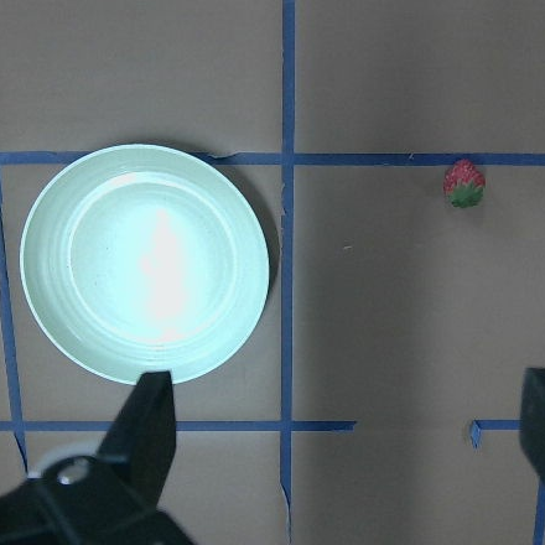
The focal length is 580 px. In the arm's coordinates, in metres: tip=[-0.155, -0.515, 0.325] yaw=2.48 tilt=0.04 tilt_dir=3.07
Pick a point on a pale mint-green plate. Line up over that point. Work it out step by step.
Pale mint-green plate: at (144, 266)
Where the gripper would land: (313, 221)
Error right in the picture: about -0.139 m
Error up in the picture: about -0.033 m
Picture right, in the arm's axes = (cos(yaw), sin(yaw)) = (cos(2.48), sin(2.48)) = (-0.789, 0.614)
Picture up, in the arm's axes = (-sin(yaw), cos(yaw)) = (-0.614, -0.789)
Move = error right * picture right + error up * picture up = -0.139 * (-0.789, 0.614) + (-0.033) * (-0.614, -0.789) = (0.130, -0.059) m
New position = tip + move = (-0.155, -0.515) + (0.130, -0.059) = (-0.025, -0.574) m
Distance to move = sqrt(0.130^2 + (-0.059)^2) = 0.143 m
Lined up before the move (within 0.02 m)? 0.143 >= 0.02, so no
